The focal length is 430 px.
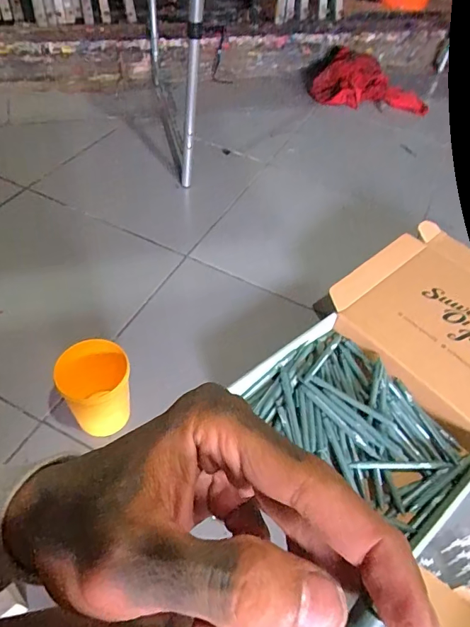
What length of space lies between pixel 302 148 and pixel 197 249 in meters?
0.481

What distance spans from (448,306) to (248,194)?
0.498m

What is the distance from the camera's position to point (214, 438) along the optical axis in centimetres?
14.8

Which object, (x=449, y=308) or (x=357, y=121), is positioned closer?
(x=449, y=308)

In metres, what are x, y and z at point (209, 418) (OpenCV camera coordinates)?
(-0.009, 0.037, 0.151)

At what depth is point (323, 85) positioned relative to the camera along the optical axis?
49.44 inches

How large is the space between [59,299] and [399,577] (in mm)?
721

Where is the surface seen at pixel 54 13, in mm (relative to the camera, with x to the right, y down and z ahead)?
(-459, -764, 1109)

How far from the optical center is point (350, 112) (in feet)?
4.070

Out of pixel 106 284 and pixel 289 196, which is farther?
pixel 289 196

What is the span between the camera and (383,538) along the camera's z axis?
0.122m

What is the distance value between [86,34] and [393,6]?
981mm

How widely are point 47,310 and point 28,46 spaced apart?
2.550ft

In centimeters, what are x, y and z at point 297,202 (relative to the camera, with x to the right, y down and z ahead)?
(14.5, -25.8, 100.8)

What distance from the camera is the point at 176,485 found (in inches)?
5.74

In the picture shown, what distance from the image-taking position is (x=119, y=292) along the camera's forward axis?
2.508 feet

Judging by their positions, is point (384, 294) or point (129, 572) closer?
point (129, 572)

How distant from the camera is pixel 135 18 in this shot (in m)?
1.216

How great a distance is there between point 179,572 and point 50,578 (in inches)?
1.96

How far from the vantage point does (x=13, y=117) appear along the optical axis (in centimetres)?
116.4

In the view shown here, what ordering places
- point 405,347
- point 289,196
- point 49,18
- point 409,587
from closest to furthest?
point 409,587 < point 405,347 < point 289,196 < point 49,18

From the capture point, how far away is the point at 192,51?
782 mm

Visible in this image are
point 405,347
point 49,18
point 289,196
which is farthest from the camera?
point 49,18
